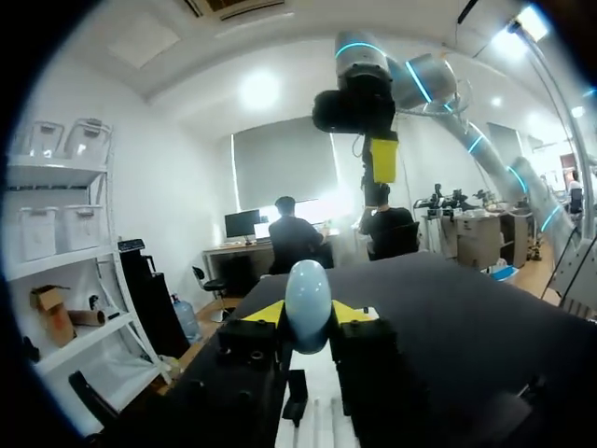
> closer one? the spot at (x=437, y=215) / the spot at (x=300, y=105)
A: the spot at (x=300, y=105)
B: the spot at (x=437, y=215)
B
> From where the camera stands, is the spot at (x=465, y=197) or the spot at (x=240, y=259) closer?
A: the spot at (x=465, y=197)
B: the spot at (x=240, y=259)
A
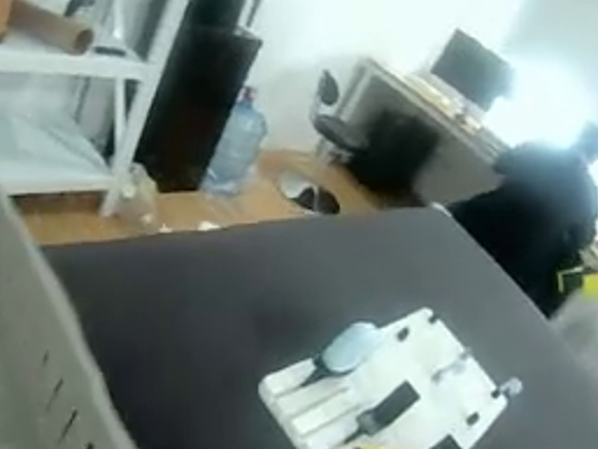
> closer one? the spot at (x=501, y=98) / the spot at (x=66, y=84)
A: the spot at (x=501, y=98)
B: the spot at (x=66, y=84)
B
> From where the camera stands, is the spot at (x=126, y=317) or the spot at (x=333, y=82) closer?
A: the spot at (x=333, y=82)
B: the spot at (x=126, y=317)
B
